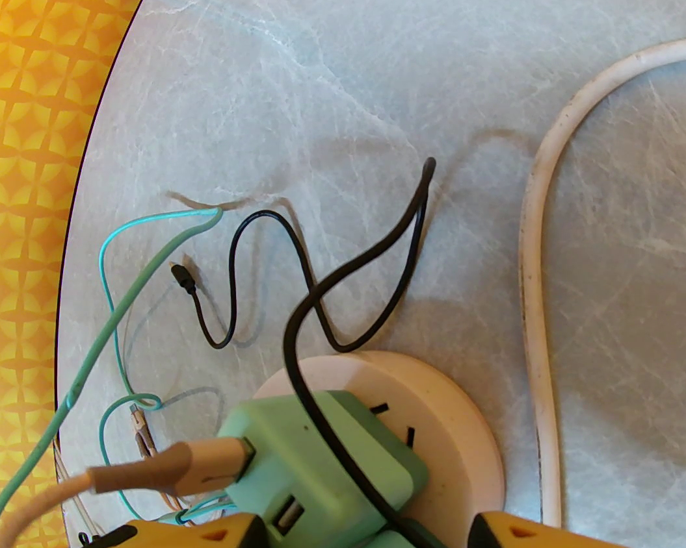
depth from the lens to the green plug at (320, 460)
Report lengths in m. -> Close to 0.100 metres.
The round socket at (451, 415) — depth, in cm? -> The depth is 12.0 centimetres.
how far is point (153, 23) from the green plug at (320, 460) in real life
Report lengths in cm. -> Close to 47.9 centimetres.
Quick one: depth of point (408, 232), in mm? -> About 159 millimetres.
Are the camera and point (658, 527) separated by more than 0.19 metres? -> No.
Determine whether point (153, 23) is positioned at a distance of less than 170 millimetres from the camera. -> No.
